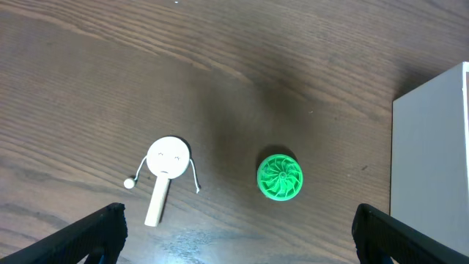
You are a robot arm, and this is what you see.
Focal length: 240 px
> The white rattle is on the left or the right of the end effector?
left
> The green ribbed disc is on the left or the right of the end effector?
right
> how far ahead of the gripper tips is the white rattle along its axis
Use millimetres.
168 mm
